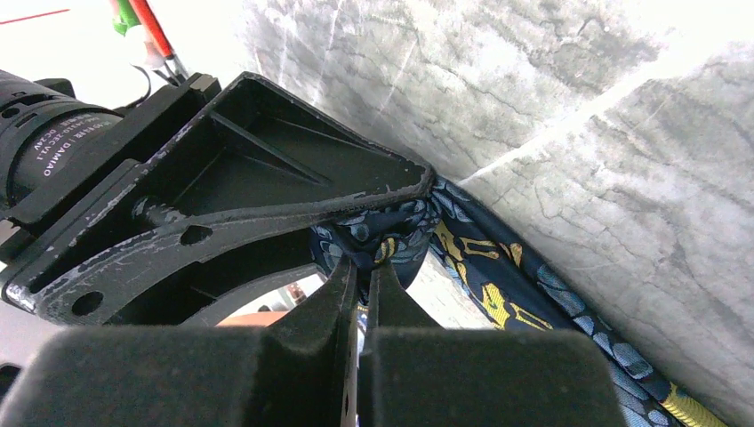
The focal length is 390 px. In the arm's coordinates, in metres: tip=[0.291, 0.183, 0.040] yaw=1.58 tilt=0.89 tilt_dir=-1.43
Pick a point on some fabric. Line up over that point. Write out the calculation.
Fabric: pixel (446, 224)
Going straight down, the gripper lands at: (434, 213)
Offset right in the image ≈ 0.011 m
Offset up in the image ≈ 0.013 m (as if seen from straight overhead; perspective puts the point's pixel below the landing spot)
Image right, in the arm's axes = (cos(yaw), sin(yaw)) = (cos(1.58), sin(1.58)) = (-0.009, 1.000)
Image up, in the arm's axes = (-sin(yaw), cos(yaw)) = (-1.000, -0.009)
Move = offset right × image right + offset up × image up = 0.011 × (-0.009, 1.000) + 0.013 × (-1.000, -0.009) = (-0.013, 0.011) m
Goal = tip + move = (0.291, 0.183) + (-0.013, 0.011) = (0.278, 0.194) m
Length of the move = √((-0.013)² + 0.011²) = 0.017 m
Lined up before moving (within 0.02 m)? 0.017 < 0.02, so yes
